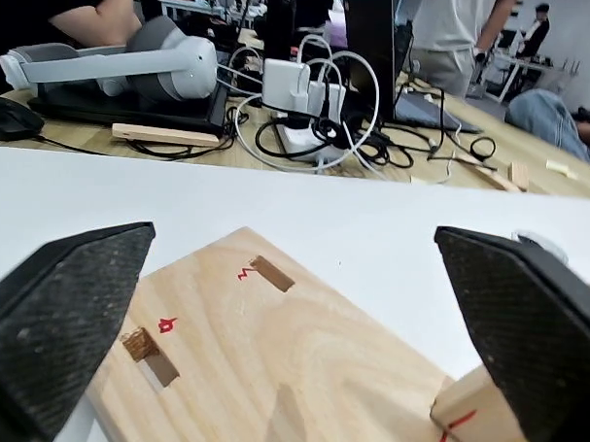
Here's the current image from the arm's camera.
The actual distance between pixel x=522, y=246 and pixel x=303, y=374 is close to 127 mm.
A straight line from pixel x=472, y=143 to pixel x=466, y=415 would be 696 mm long.
Seen from the camera, pixel x=506, y=134 lies further off than pixel x=466, y=415 by about 700 mm.
Seen from the camera, pixel x=472, y=143 lies further off than pixel x=114, y=262 by about 612 mm.
The real-world distance between pixel x=114, y=262 and pixel x=157, y=90 is approximately 458 mm.
Comparing pixel x=157, y=90 with pixel x=522, y=246, the nearer to the camera is pixel x=522, y=246.
